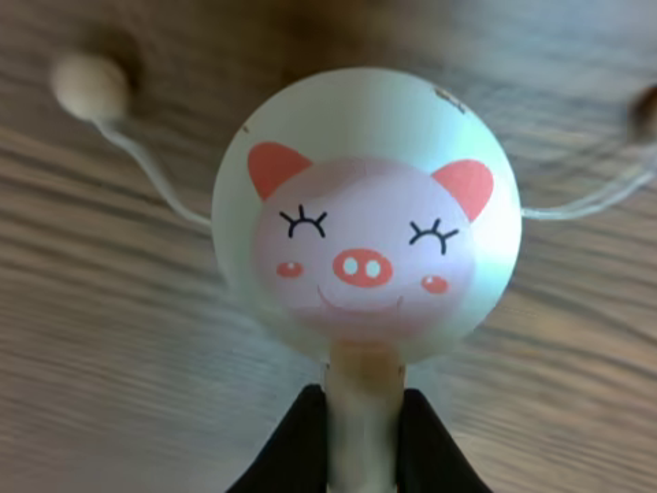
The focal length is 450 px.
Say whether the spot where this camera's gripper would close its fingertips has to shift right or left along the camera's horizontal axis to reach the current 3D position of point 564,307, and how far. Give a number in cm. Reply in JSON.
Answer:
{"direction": "right", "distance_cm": 5.0}

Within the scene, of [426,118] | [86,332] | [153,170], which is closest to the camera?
[426,118]

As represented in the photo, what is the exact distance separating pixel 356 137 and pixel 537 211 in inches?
1.92

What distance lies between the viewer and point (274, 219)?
7.3cm

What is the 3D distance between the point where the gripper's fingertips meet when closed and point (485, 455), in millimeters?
57

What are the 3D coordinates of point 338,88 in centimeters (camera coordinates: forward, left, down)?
(6.7, -0.2, -2.4)

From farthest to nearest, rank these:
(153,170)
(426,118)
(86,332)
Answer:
(86,332) → (153,170) → (426,118)

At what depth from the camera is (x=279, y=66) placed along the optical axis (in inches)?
3.41

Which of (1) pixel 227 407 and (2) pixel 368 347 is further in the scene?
(1) pixel 227 407

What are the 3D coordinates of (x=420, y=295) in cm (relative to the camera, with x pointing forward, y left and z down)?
(7.4, -1.6, 0.8)

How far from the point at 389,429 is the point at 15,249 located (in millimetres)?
97

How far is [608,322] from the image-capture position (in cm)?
10.2

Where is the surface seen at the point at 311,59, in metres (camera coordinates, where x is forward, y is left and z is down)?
(0.085, 0.003, -0.036)

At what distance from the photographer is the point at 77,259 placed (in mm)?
111

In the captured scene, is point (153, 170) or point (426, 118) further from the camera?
point (153, 170)

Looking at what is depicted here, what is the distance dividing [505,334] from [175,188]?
85mm

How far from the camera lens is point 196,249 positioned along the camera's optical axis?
10.7cm

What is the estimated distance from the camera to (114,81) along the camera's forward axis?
0.290 feet

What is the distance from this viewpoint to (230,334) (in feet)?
0.38

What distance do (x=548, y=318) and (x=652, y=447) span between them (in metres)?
0.06

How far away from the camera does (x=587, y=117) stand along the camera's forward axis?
8.3 cm

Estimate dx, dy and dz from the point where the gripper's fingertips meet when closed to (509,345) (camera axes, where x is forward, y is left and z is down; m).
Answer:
(0.014, -0.039, -0.009)

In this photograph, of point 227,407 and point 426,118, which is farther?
point 227,407

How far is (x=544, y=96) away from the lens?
83 millimetres

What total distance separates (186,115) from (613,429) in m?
0.14

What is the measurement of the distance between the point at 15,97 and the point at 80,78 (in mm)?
20

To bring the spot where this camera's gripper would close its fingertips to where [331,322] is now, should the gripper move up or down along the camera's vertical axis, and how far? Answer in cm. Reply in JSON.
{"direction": "up", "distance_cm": 2.1}
